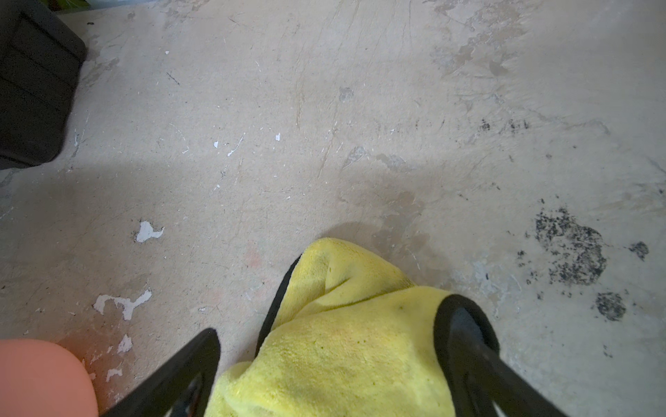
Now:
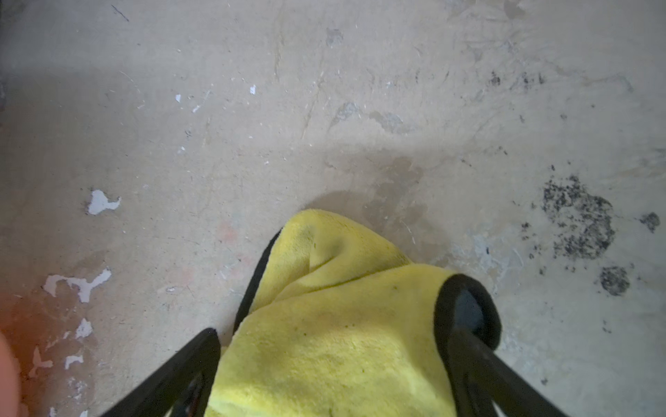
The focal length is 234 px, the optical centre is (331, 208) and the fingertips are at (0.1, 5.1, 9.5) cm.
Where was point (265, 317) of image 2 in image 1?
[287, 331]
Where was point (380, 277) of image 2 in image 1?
[387, 298]
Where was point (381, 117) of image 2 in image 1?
[387, 159]
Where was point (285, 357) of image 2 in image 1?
[305, 367]
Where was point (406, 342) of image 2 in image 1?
[411, 356]
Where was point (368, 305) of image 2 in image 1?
[377, 323]
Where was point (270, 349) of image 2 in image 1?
[292, 358]
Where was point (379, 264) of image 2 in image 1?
[387, 286]
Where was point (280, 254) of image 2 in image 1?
[299, 277]
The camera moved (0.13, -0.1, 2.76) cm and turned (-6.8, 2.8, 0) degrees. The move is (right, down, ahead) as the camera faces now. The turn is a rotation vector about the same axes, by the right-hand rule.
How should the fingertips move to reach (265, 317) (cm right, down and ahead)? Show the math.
Match in image 1: (287, 331)
Lens distortion: small, but non-square pixels can throw off triangulation
Depth: about 13.2 cm
Right of the camera: about -3.7 cm
Down from the camera: about 5.8 cm
Offset = (right, down, depth) - fingertips = (-3.7, 5.8, 13.2) - (0.1, 5.1, 9.5) = (-3.8, 0.7, 3.7) cm
Would the fingertips close on that exact spot? no
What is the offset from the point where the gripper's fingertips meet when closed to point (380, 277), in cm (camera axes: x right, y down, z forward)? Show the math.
Match in image 1: (387, 298)
Lens distortion: small, but non-square pixels can throw off triangulation
Depth: about 14.7 cm
Right of the camera: about 3.1 cm
Down from the camera: about 4.1 cm
Offset = (right, down, depth) - fingertips = (3.1, 4.1, 14.7) - (0.1, 5.1, 9.5) = (3.0, -1.0, 5.2) cm
Would the fingertips close on that exact spot? no
